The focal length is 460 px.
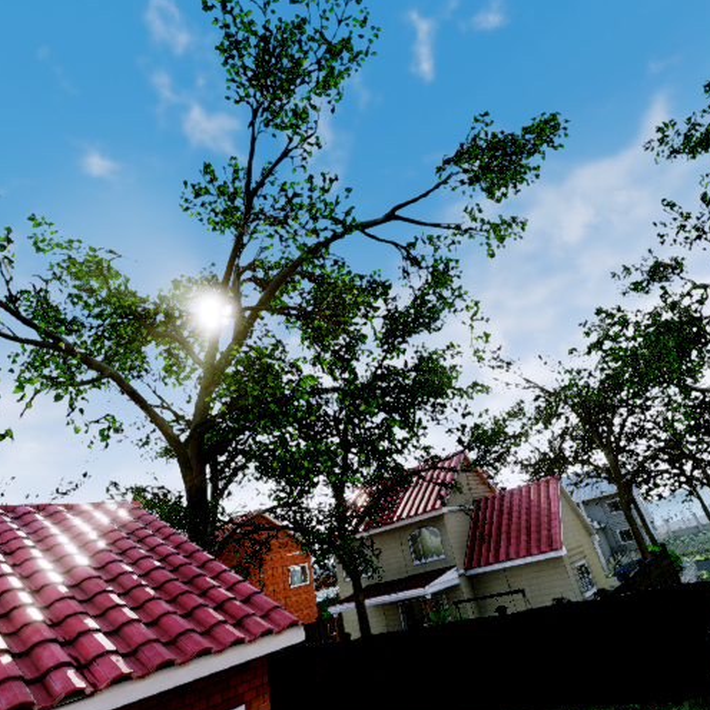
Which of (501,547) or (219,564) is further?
(501,547)

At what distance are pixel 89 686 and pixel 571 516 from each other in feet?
82.5

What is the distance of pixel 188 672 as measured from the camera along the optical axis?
6.66 meters

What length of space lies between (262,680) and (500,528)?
1972cm

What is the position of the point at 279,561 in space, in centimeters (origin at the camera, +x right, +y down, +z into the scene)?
(-535, 1506, 3582)

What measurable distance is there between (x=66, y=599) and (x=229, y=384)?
27.6ft

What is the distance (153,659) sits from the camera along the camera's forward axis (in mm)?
6432

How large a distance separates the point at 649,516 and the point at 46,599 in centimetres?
6516

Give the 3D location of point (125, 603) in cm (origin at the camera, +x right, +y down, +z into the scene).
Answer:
(-343, 371, 756)

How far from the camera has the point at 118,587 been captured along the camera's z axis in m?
8.16

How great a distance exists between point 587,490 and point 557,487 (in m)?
34.8

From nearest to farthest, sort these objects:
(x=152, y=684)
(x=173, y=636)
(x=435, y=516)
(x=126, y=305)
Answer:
(x=152, y=684), (x=173, y=636), (x=126, y=305), (x=435, y=516)

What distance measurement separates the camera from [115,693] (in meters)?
5.98

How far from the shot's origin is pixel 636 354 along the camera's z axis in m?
11.7

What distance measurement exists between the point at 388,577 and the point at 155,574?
20.2 metres

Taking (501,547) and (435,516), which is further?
(435,516)

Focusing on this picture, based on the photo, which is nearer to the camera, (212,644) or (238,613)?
(212,644)

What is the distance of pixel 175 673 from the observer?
654 centimetres

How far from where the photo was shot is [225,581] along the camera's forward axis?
9084 millimetres

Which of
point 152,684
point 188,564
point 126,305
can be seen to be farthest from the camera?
point 126,305

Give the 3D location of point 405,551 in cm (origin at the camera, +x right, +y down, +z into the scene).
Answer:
(290, 1060, 2594)

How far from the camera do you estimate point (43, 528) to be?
959 centimetres

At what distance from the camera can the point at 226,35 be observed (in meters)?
14.9
